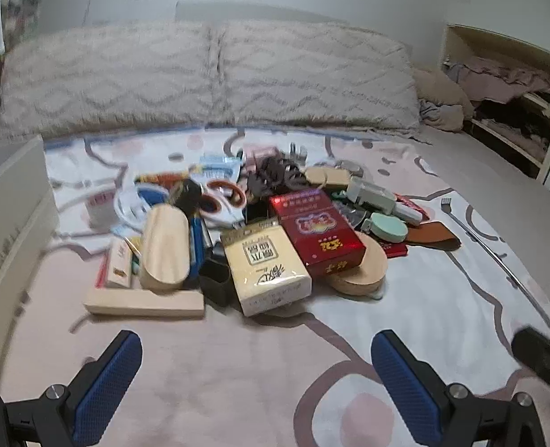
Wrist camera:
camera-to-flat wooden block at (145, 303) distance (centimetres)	18.5
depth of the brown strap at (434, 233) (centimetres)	32.4
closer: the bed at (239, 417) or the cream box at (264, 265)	bed
